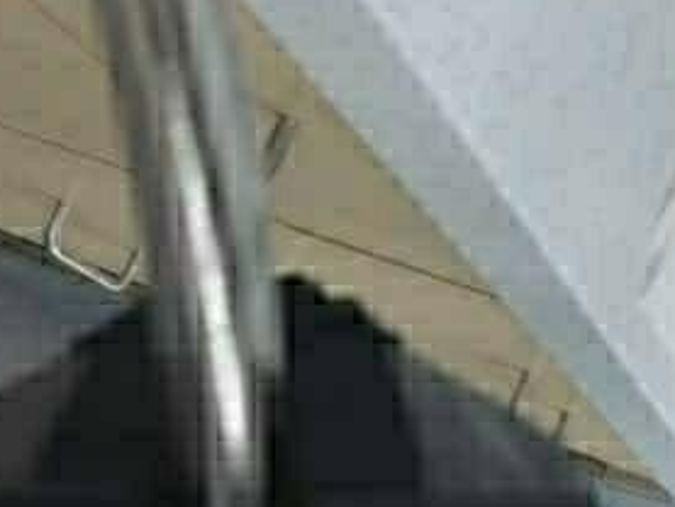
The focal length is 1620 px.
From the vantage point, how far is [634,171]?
0.48 m

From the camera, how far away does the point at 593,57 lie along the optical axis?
416 millimetres

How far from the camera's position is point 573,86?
41.1 cm

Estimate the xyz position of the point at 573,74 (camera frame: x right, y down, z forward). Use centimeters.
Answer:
(5.9, -4.5, 40.8)

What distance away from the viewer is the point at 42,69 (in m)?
0.64

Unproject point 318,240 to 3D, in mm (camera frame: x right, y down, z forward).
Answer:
(-9, -6, 711)

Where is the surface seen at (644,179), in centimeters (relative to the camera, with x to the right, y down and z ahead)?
(9.2, -2.2, 48.9)

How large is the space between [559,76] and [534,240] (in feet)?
0.16

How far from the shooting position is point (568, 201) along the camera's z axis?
0.44 m

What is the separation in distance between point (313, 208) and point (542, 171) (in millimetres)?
249

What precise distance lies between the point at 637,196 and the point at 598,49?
8.1cm

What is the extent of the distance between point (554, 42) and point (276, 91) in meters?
0.13

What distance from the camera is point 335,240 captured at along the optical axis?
698 mm

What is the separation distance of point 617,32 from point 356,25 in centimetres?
13.1

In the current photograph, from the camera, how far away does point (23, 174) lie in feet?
3.02

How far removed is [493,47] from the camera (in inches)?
14.12

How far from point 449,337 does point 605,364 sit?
0.27 m

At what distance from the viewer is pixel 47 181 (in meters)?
0.91
